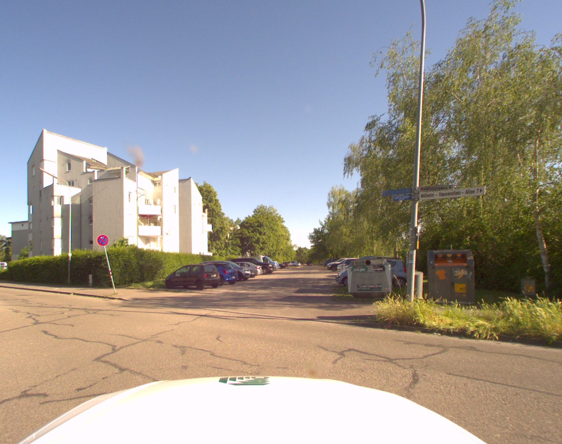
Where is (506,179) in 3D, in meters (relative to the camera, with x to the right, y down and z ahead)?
(7.00, -1.24, 11.03)

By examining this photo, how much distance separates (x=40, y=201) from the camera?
124 ft

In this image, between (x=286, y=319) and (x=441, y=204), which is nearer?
(x=286, y=319)

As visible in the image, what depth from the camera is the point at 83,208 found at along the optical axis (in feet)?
126

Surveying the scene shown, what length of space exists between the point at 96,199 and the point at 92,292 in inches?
935

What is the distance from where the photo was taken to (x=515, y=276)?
42.0ft

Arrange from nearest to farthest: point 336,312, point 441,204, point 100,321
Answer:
point 100,321
point 336,312
point 441,204

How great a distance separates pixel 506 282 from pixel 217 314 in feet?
38.8

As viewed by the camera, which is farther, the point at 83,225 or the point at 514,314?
the point at 83,225

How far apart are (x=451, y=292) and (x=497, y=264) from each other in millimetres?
5788

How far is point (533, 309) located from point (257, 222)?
7186 centimetres

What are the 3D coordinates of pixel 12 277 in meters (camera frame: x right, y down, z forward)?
(-29.10, 5.76, 29.13)

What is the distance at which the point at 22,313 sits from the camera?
348 inches

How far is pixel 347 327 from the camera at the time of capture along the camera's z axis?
7459 mm

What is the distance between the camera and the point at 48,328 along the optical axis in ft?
22.0

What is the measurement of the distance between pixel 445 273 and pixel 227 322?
7206 mm

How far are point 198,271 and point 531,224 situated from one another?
14.2 meters

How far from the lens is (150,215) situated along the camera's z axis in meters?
39.7

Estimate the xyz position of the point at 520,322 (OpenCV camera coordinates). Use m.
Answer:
(4.92, 2.11, 6.95)

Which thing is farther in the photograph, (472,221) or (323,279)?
(323,279)

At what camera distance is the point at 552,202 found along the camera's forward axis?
10.1 metres

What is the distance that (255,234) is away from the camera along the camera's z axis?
75.1 metres

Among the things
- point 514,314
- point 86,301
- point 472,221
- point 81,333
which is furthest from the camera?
point 472,221
